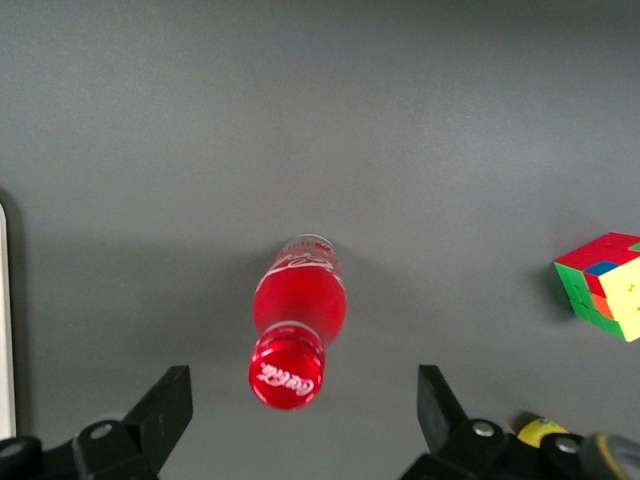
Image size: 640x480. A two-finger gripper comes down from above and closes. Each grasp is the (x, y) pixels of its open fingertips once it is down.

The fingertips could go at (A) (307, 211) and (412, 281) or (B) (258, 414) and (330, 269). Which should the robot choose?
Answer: B

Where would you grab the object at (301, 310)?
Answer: [[234, 322], [349, 332]]

